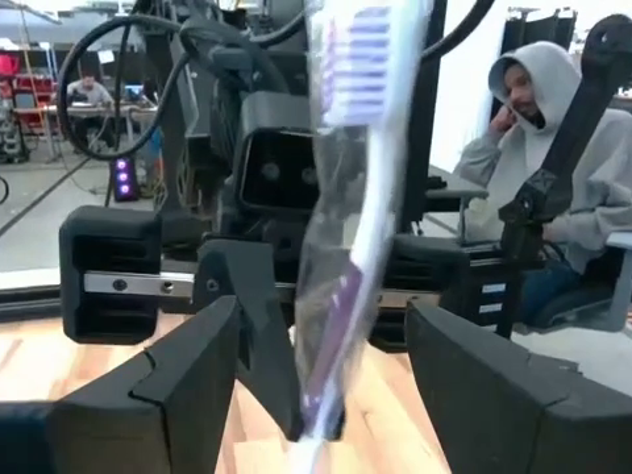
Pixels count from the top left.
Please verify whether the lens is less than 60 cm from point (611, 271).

no

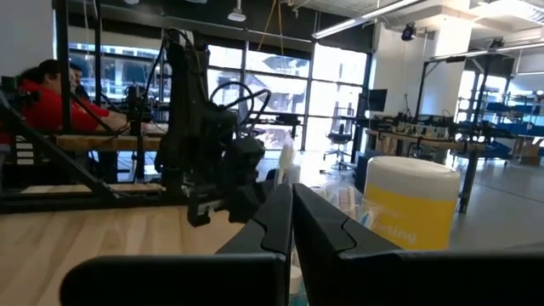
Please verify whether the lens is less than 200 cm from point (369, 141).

no

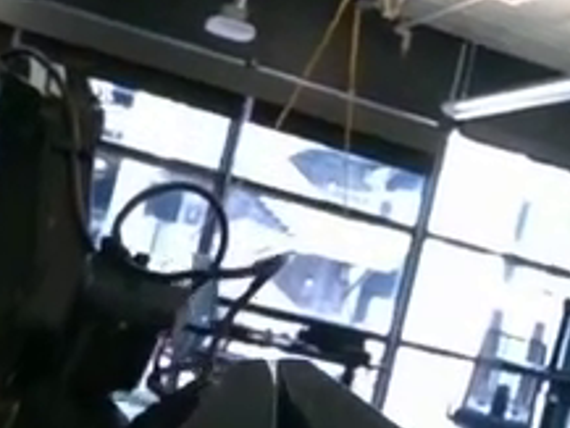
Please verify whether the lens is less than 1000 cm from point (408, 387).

yes

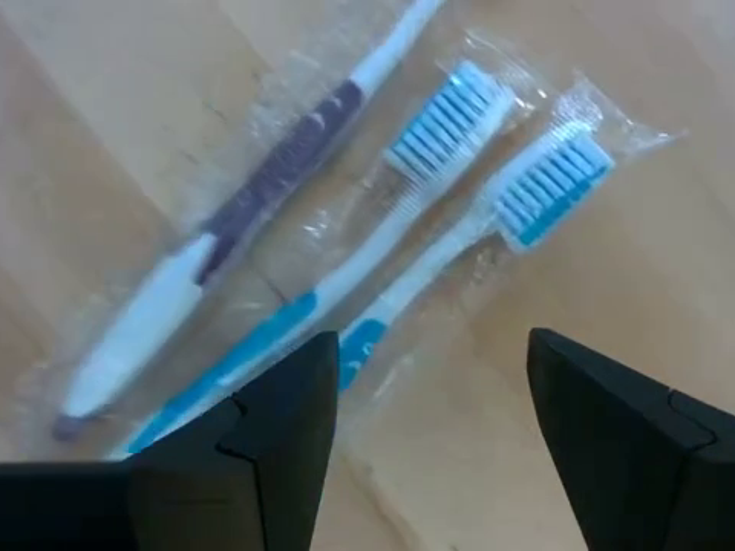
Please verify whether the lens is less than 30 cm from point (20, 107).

yes

